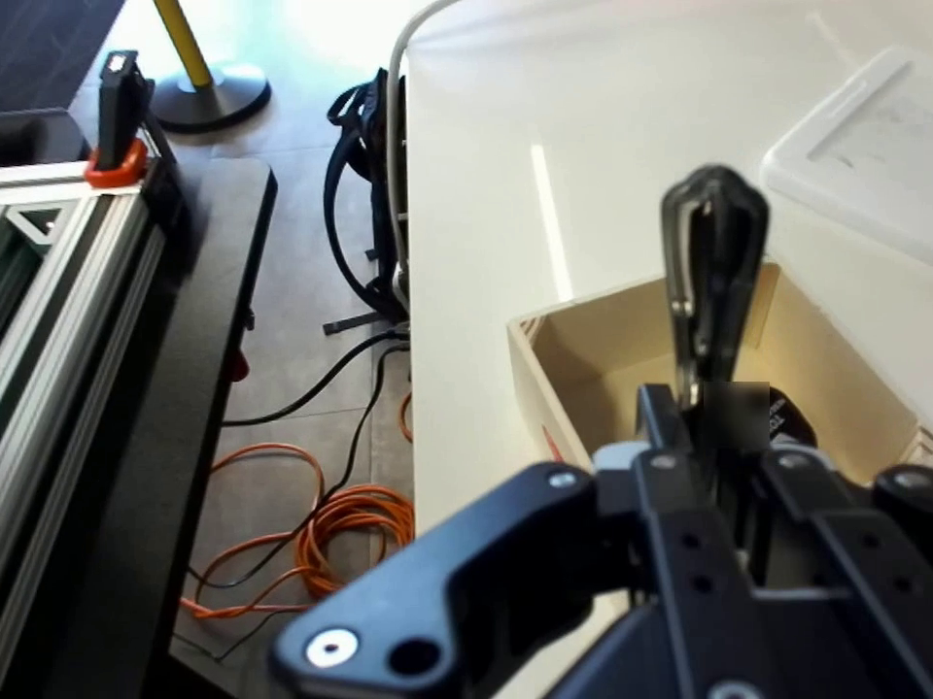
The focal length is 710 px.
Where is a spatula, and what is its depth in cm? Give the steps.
Position in the image: (721, 273)
Edges: (715, 165), (715, 381)
Apparent size = 381 - 165 = 216 px
Real size ~ 4.5 cm
Depth = focal length * real size / apparent size = 710 * 4.5 / 216 = 14.8 cm
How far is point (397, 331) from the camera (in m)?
1.549
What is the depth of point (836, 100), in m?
0.503
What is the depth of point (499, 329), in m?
0.390
